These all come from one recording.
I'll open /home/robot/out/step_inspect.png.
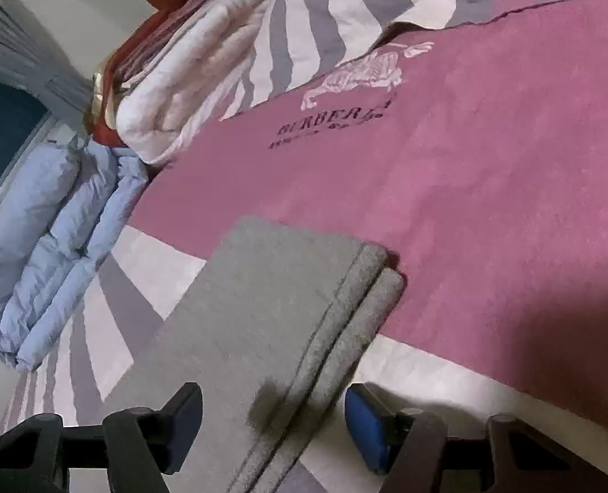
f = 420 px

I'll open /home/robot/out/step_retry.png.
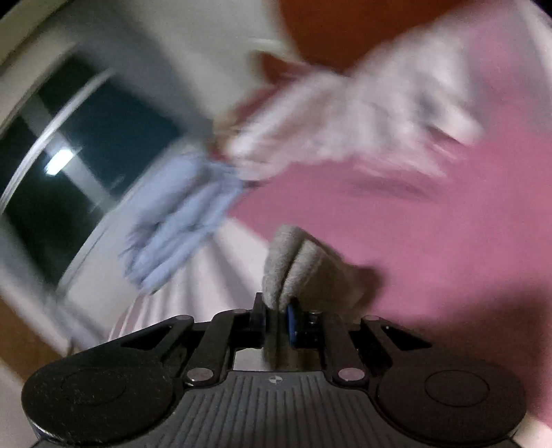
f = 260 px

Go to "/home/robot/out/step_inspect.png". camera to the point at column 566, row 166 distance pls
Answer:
14.3 centimetres
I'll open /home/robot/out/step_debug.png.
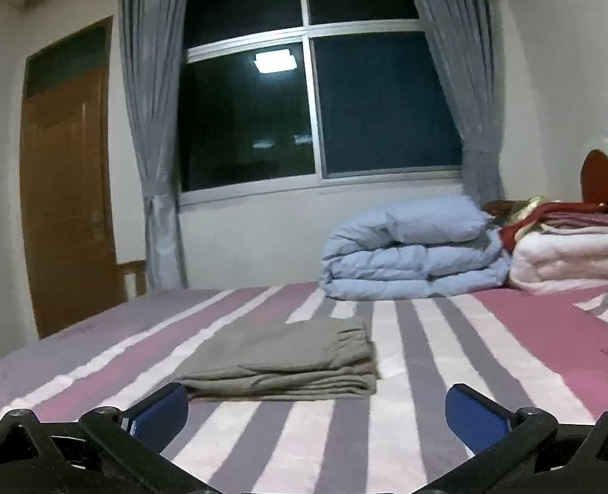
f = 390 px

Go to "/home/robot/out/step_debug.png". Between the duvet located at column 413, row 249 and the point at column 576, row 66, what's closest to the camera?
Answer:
the duvet located at column 413, row 249
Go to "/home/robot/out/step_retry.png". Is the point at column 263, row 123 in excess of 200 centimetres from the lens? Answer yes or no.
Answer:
no
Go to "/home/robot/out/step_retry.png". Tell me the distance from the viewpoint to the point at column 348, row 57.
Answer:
71.6 centimetres
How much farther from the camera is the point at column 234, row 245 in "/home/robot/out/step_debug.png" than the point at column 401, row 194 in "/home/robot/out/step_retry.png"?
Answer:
183.4 centimetres
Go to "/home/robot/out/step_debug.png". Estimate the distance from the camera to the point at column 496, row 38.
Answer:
177.9 centimetres
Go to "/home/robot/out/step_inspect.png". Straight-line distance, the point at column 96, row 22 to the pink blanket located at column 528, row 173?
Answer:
199.5 centimetres
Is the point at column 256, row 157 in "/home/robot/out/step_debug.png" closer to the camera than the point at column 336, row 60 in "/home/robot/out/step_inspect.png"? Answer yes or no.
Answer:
no
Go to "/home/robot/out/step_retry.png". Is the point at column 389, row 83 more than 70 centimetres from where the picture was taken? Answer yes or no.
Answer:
no
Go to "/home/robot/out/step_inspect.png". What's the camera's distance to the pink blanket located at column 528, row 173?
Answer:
15.6 centimetres
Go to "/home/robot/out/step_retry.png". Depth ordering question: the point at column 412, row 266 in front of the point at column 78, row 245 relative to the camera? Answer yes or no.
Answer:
yes
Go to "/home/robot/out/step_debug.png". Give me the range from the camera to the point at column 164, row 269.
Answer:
201.9 centimetres
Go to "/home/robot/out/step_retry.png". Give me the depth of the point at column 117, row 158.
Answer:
151.5 centimetres
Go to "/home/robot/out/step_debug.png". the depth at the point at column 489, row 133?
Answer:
180.7 centimetres
